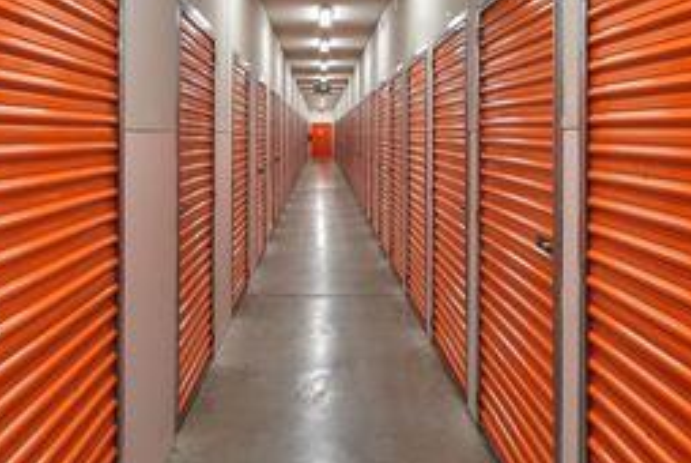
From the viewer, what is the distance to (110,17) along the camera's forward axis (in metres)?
2.52

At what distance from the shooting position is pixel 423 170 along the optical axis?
6.05 m

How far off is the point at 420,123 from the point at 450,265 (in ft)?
5.34

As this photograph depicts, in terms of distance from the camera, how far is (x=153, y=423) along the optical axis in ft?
11.2

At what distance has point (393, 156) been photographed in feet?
26.7

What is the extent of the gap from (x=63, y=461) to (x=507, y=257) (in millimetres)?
2188

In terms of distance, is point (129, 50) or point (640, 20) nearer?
point (640, 20)

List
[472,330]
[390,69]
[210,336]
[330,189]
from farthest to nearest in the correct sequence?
[330,189] > [390,69] > [210,336] > [472,330]

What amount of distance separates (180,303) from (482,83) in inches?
86.3

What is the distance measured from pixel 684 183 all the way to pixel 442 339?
364cm

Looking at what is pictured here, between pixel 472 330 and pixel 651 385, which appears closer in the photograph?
pixel 651 385

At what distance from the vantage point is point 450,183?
4.94 m

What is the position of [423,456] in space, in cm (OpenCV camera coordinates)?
(42, 118, 379)

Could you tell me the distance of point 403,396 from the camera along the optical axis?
460 cm

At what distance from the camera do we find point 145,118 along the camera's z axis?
3.09 meters

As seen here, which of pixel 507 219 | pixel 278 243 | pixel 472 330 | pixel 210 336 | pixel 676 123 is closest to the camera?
pixel 676 123

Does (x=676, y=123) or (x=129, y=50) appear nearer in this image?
(x=676, y=123)

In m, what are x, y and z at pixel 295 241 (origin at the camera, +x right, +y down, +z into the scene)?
(-0.80, 0.08, 10.58)

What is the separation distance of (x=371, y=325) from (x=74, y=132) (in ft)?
14.0

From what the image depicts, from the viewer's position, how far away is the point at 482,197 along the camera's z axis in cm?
395

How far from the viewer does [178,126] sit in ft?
12.2

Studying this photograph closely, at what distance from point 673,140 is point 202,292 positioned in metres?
3.53

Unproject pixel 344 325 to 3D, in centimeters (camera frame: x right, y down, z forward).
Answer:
(-1, 81, 618)
